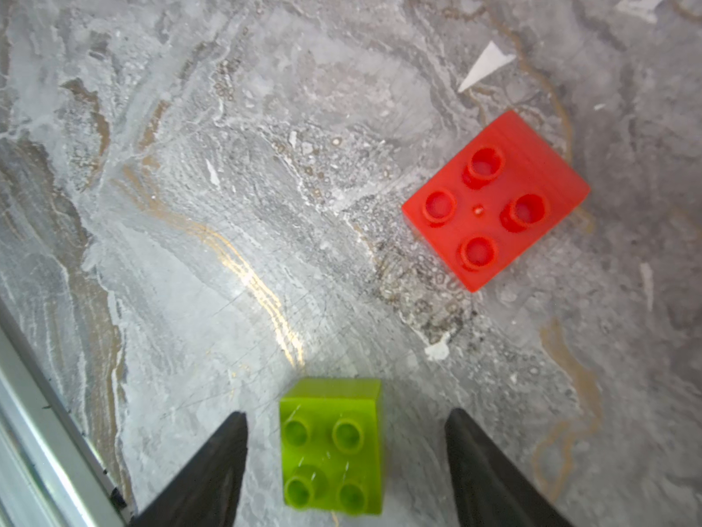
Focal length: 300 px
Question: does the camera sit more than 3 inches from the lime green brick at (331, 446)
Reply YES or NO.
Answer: YES.

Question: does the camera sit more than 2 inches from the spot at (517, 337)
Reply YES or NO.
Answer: YES.

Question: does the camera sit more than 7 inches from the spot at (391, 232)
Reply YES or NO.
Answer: NO.

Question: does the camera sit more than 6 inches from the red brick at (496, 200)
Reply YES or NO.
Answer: NO.

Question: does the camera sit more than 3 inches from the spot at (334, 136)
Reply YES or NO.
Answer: YES.

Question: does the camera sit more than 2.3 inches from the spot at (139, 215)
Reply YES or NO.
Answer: YES.

